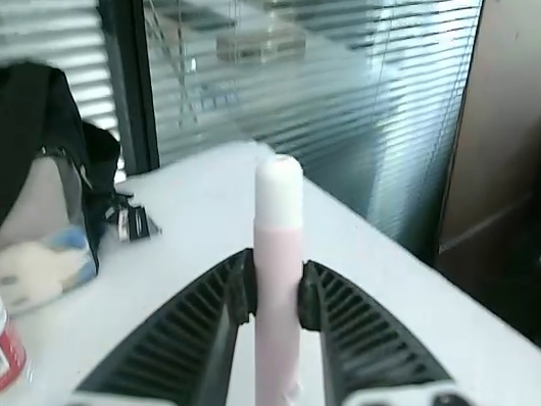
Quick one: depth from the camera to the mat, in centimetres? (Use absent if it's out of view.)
absent
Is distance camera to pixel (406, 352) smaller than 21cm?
Yes.
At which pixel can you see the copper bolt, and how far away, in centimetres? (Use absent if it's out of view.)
absent
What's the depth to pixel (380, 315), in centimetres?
10.8cm.
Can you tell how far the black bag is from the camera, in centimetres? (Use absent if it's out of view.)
35.7cm.
